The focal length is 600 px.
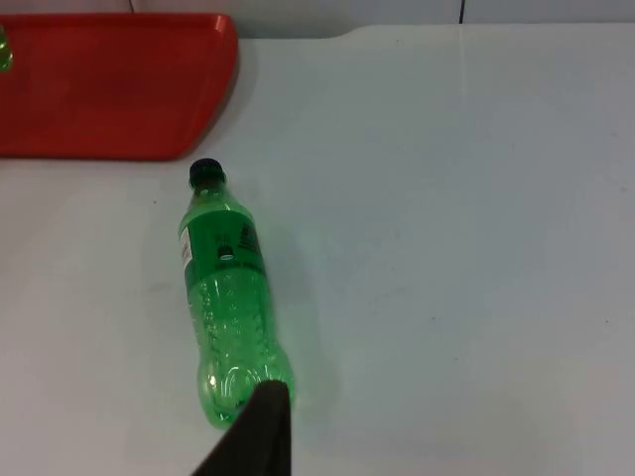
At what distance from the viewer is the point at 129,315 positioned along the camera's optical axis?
47.9 cm

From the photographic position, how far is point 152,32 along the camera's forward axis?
0.745 metres

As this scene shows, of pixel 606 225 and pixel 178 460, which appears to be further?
pixel 606 225

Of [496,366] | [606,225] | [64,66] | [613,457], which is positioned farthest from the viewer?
[64,66]

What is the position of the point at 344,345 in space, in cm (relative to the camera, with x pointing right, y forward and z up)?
(2.1, 45.0, -6.7)

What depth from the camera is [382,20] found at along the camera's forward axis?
0.732m

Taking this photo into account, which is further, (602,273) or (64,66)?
(64,66)

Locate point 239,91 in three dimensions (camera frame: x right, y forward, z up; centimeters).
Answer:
(-8.4, 66.3, 17.9)

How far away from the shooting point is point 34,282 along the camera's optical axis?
19.92 inches

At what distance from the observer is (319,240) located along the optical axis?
20.42 inches

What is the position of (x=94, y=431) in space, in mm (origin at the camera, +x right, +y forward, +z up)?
(-152, 418, -121)

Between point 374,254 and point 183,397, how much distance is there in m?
0.191

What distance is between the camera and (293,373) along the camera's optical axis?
0.436 meters

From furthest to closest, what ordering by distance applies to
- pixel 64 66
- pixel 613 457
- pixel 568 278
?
pixel 64 66, pixel 568 278, pixel 613 457

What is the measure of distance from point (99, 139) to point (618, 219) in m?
0.493

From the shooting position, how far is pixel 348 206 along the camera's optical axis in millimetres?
542

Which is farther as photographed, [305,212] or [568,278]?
[305,212]

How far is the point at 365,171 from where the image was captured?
571 millimetres

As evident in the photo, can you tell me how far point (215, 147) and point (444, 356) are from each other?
313mm

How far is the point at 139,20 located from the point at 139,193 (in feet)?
0.973

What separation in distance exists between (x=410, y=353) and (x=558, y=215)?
19.1 cm

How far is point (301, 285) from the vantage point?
489 millimetres

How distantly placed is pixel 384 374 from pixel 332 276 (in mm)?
97
